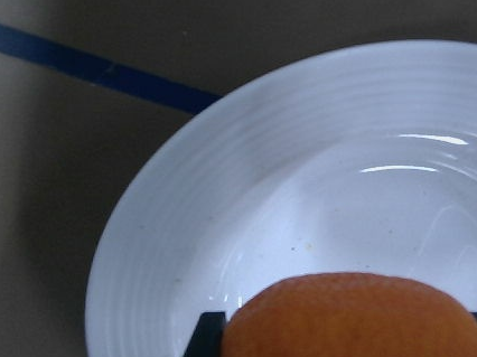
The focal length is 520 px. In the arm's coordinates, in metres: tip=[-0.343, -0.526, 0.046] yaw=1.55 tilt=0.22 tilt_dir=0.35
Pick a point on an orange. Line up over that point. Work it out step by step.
Orange: pixel (325, 345)
Spot straight below the gripper: (323, 258)
Error right in the image ≈ -0.007 m
Error up in the image ≈ 0.016 m, after correcting for the viewing angle (in raw pixels, the point is below the landing spot)
Image right, in the arm's axes = (cos(yaw), sin(yaw)) = (cos(1.55), sin(1.55)) = (0.021, 1.000)
Image up, in the arm's axes = (-sin(yaw), cos(yaw)) = (-1.000, 0.021)
Move = error right · image right + error up · image up = -0.007 · (0.021, 1.000) + 0.016 · (-1.000, 0.021) = (-0.016, -0.007) m
New position = tip + move = (-0.343, -0.526) + (-0.016, -0.007) = (-0.359, -0.533) m
Distance to move = √((-0.016)² + (-0.007)²) = 0.017 m
Lined up before the move (within 0.02 m)? 0.017 < 0.02, so yes
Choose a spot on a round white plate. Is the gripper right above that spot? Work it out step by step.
Round white plate: pixel (461, 168)
Spot straight below the gripper: (323, 258)
Error right in the image ≈ 0.049 m
Error up in the image ≈ 0.039 m
Image right, in the arm's axes = (cos(yaw), sin(yaw)) = (cos(1.55), sin(1.55)) = (0.021, 1.000)
Image up, in the arm's axes = (-sin(yaw), cos(yaw)) = (-1.000, 0.021)
Move = error right · image right + error up · image up = 0.049 · (0.021, 1.000) + 0.039 · (-1.000, 0.021) = (-0.038, 0.050) m
New position = tip + move = (-0.343, -0.526) + (-0.038, 0.050) = (-0.381, -0.476) m
Distance to move = √((-0.038)² + 0.050²) = 0.063 m
Lined up (within 0.02 m)? 0.063 ≥ 0.02, so no
